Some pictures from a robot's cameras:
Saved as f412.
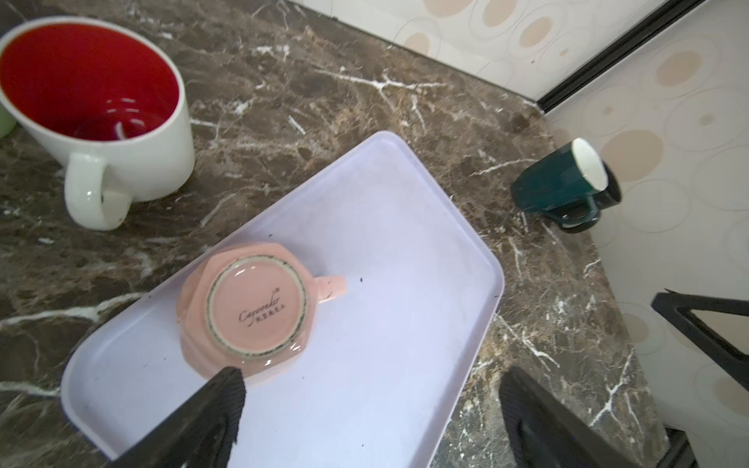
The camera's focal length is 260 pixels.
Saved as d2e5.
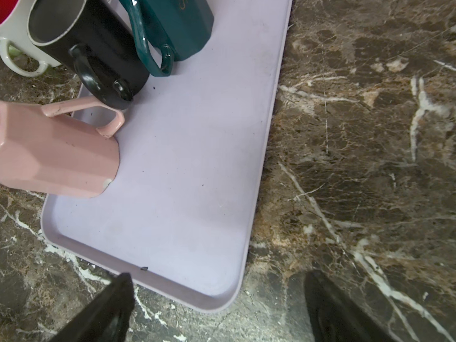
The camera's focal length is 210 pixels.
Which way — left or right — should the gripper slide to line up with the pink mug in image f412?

Left

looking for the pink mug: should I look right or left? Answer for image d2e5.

Left

